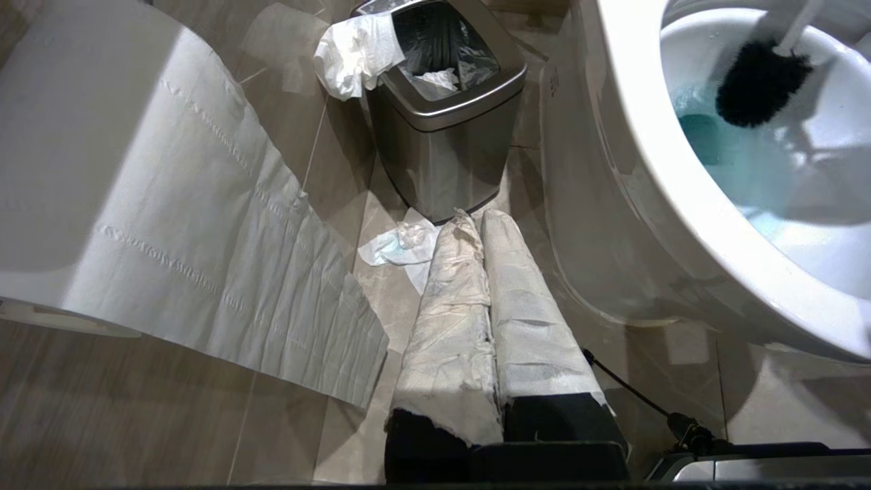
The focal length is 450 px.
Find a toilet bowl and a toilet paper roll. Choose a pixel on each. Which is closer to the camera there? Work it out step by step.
Toilet bowl: pixel (633, 171), depth: about 38.2 cm
Toilet paper roll: pixel (101, 171), depth: about 13.9 cm
Compare the depths: 13.9 < 38.2
Closer to the camera: toilet paper roll
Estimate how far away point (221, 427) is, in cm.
38.6
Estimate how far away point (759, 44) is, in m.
0.532
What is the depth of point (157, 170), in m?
0.153
